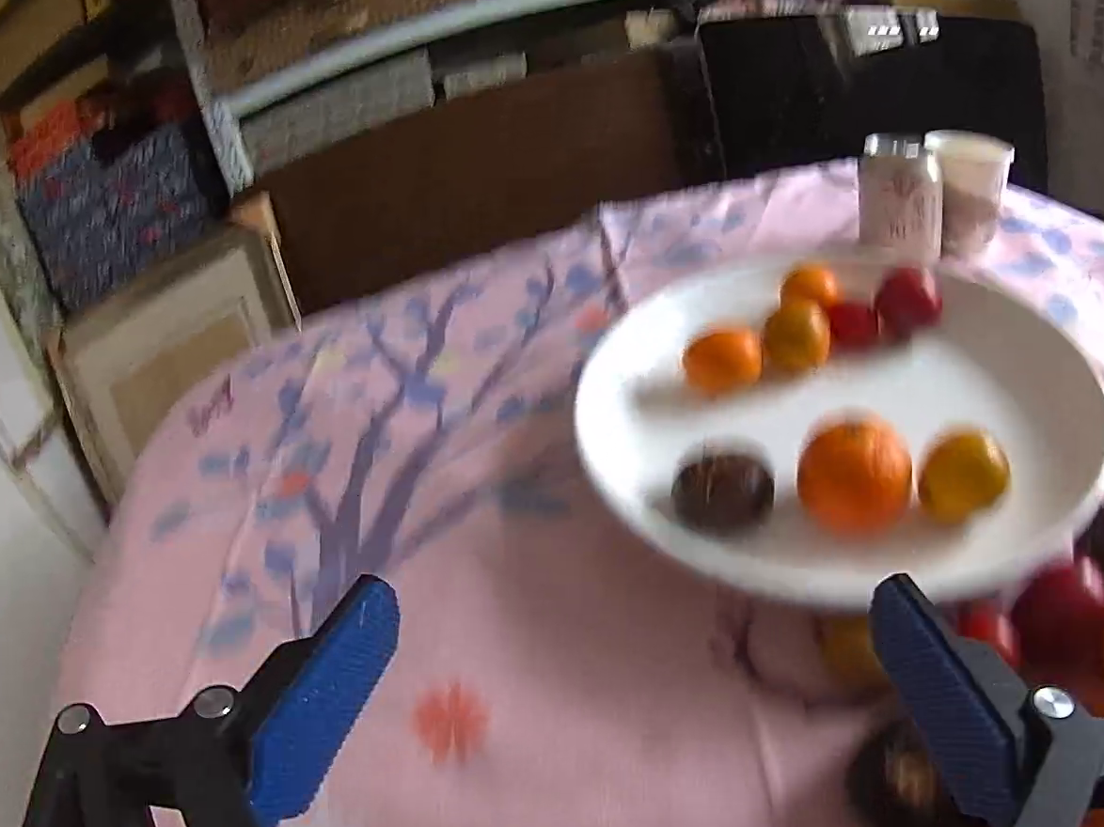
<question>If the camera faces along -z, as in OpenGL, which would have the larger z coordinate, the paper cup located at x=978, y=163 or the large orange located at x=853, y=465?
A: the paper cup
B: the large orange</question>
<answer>B: the large orange</answer>
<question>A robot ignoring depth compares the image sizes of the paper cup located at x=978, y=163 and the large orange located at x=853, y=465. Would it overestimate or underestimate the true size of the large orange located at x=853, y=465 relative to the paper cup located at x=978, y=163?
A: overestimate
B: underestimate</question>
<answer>A: overestimate</answer>
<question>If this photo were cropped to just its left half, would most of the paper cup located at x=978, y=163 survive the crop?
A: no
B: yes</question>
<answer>A: no</answer>
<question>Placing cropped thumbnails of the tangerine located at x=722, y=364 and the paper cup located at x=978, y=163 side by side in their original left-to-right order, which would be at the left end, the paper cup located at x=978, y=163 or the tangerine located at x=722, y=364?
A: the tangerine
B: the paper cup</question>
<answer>A: the tangerine</answer>
